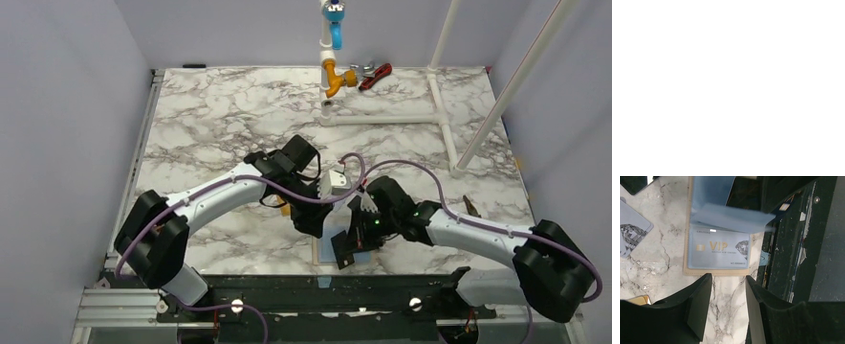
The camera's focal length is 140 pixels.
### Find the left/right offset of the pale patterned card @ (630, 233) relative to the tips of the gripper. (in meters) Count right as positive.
-0.116

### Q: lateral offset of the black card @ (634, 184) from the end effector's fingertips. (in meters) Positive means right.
-0.106

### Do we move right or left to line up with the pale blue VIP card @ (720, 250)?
left

